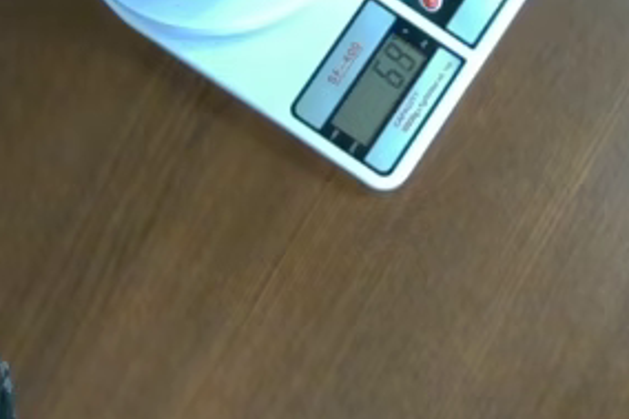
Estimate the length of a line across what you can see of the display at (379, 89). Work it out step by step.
Real size ≈ 5.1 cm
Edge pixels: (350, 134), (410, 44)
Size in pixels = √((410 - 350)² + (134 - 44)²) = 108 px
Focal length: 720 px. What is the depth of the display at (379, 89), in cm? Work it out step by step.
Depth = focal length × real size / size in pixels = 720 × 5.1 / 108 = 34.0 cm
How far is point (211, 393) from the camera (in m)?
0.337
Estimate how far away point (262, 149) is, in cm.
35.4
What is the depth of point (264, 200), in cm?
35.0
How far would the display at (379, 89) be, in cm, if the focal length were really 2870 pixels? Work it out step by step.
Depth = focal length × real size / size in pixels = 2870 × 5.1 / 108 = 135.5 cm
